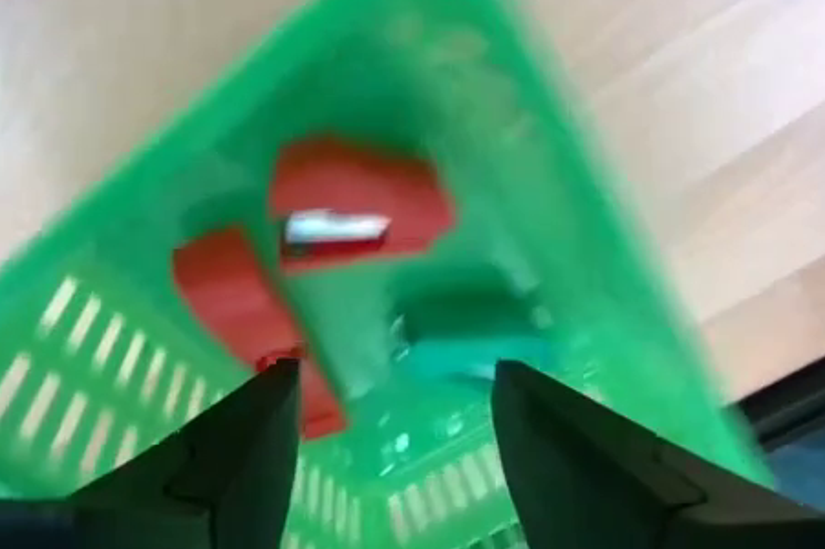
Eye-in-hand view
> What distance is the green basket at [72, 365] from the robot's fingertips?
About 7.3cm.
